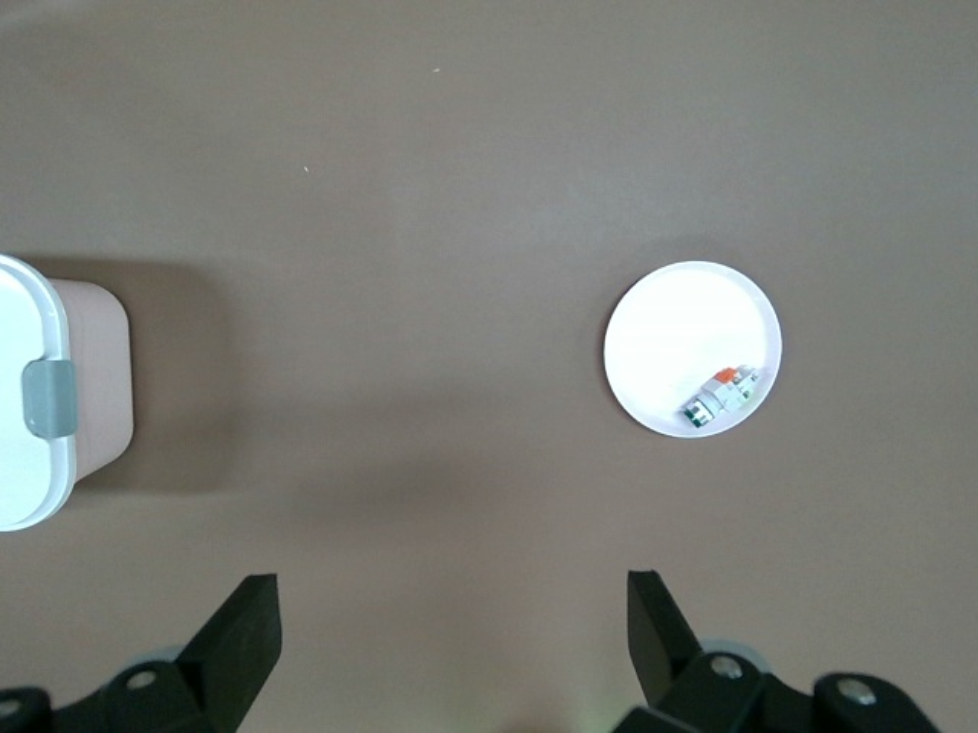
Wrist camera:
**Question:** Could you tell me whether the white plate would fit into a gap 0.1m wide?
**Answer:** no

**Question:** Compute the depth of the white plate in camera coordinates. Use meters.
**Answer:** 0.621m

